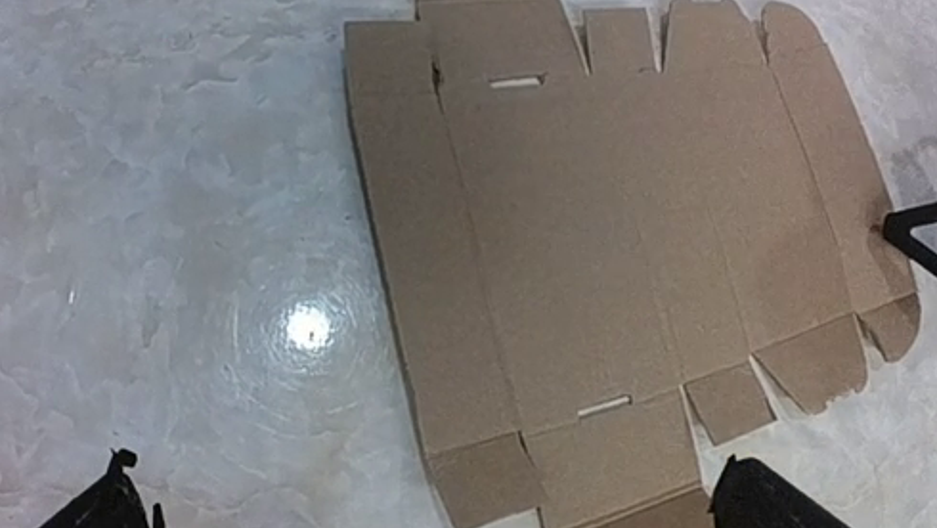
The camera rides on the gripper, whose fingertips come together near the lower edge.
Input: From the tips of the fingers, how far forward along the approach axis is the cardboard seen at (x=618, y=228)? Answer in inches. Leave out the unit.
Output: 9
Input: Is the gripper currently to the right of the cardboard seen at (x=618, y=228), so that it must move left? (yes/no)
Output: no
